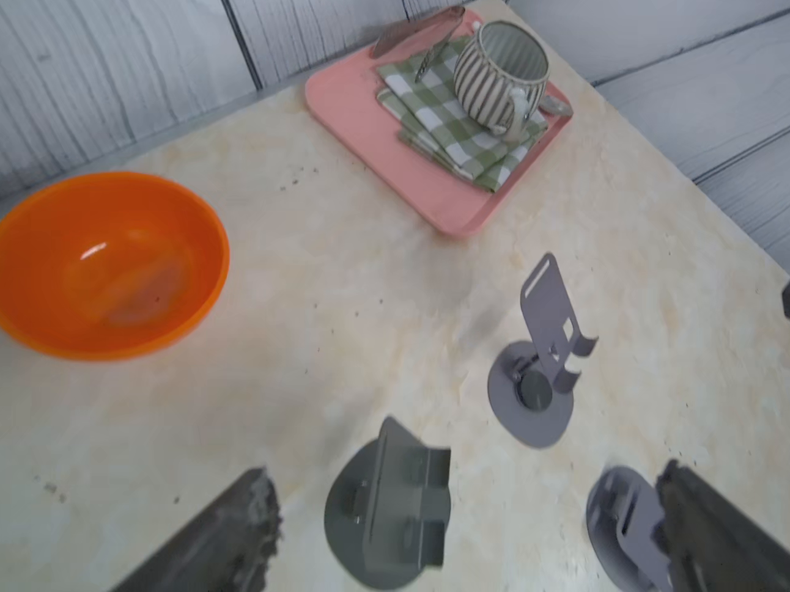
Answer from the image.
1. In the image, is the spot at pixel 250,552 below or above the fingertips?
below
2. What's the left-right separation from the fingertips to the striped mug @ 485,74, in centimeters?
right: 2.9 centimeters
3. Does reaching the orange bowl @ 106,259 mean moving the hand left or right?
left
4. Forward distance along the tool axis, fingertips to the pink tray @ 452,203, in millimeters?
approximately 319 millimeters
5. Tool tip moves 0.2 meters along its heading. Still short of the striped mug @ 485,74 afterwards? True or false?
true
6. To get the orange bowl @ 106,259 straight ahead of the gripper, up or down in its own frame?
down
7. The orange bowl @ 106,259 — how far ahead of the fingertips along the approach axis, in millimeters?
approximately 164 millimeters
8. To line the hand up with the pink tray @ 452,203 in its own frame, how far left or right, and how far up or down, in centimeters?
left: 0.4 centimeters / down: 6.0 centimeters
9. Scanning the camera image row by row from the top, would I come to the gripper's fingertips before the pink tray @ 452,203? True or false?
false
